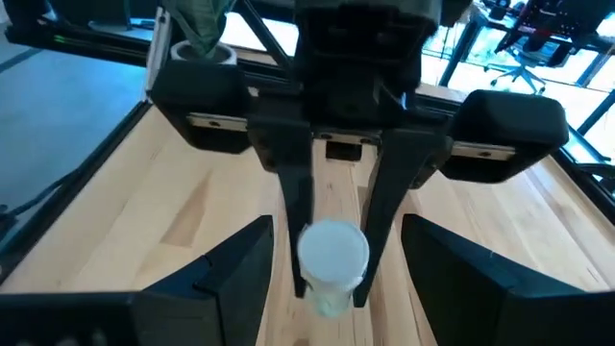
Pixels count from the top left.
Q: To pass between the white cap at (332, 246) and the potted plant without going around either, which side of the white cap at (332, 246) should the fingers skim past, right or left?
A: left
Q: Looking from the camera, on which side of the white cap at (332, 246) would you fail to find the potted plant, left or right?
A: right
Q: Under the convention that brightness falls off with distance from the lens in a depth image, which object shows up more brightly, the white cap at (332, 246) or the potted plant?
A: the white cap
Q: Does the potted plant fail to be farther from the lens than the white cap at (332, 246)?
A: no
